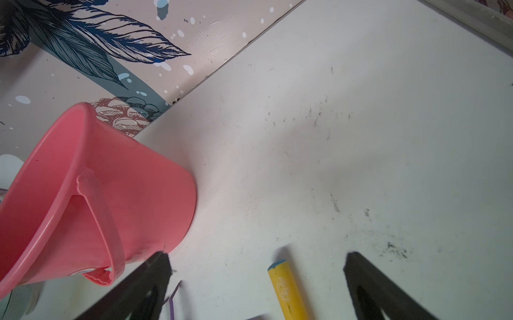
[request] from the fingertips, is the yellow crayon located at <280, 274> under 30 centimetres away
Answer yes or no.
[reply] Yes
[request] How far in the gripper's pointing direction does the bucket located at <98, 204> lie beyond the fingertips?
[reply] 6.9 centimetres
[request] Measure the sideways offset of the bucket located at <98, 204> from the jaws.
[reply] Left: 15.0 centimetres
